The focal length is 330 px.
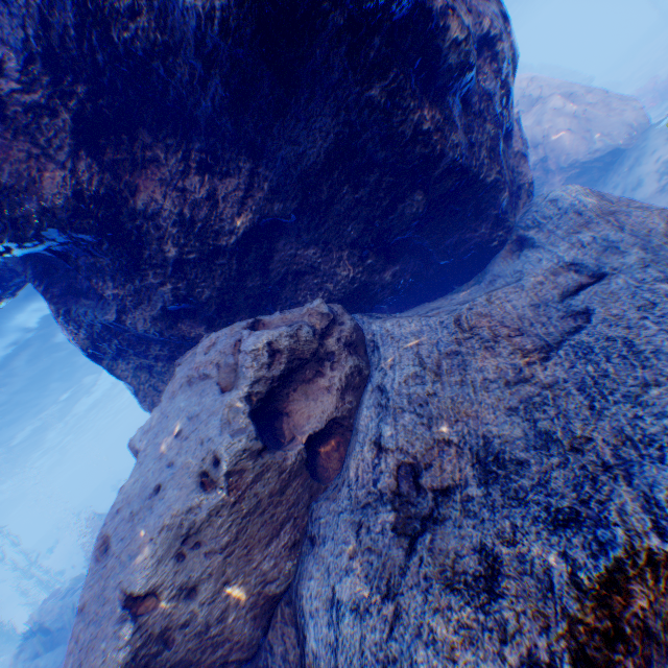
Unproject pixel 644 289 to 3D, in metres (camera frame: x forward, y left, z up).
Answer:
(2.61, -2.42, 0.35)

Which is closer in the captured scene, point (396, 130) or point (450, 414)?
point (450, 414)

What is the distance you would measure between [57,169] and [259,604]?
4072mm

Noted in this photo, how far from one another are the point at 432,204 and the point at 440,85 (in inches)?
46.6

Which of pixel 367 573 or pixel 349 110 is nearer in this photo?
pixel 367 573

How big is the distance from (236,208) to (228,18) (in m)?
1.54

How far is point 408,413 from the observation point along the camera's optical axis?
10.0ft

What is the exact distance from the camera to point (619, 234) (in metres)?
3.39

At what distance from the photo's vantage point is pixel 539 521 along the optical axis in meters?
1.80

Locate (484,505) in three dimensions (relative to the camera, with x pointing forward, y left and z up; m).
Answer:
(2.07, -0.93, -1.06)

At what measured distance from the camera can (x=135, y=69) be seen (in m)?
2.68

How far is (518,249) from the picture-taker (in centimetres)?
450

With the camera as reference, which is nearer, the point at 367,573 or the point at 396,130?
the point at 367,573

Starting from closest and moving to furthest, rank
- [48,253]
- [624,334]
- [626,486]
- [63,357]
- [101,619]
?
[626,486] → [624,334] → [101,619] → [48,253] → [63,357]

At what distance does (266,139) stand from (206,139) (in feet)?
1.95

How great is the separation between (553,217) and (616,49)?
75.1 meters

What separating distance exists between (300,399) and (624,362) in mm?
2818

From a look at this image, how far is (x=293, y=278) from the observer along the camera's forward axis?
4500 millimetres

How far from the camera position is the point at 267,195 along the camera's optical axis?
11.7 feet

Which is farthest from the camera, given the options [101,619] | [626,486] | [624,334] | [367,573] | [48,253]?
[48,253]

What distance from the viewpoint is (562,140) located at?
10.5 m

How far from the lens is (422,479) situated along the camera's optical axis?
8.54 feet

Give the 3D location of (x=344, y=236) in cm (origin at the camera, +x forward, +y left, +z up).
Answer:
(419, -14, 122)
